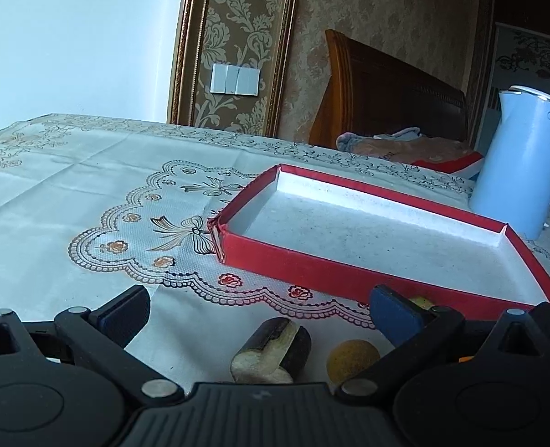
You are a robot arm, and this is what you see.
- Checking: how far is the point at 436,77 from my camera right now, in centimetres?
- Estimated at 201.5 cm.
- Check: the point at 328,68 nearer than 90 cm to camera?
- No.
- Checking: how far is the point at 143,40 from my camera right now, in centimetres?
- The point at 143,40 sits about 78.6 cm away.
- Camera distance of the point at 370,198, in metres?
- Close to 0.405 m.
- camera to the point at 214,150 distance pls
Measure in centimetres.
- 54.8 cm.
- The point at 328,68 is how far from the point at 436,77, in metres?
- 1.203 m
